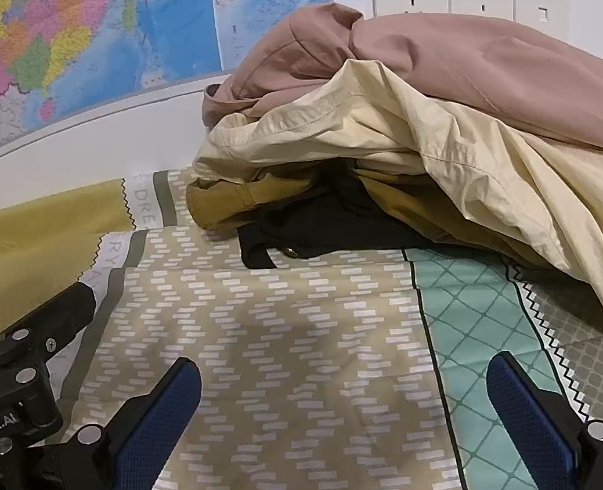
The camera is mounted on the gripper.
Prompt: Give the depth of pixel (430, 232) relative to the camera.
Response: 284 mm

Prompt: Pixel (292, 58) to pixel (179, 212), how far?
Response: 271 mm

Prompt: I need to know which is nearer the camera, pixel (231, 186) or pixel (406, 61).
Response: pixel (406, 61)

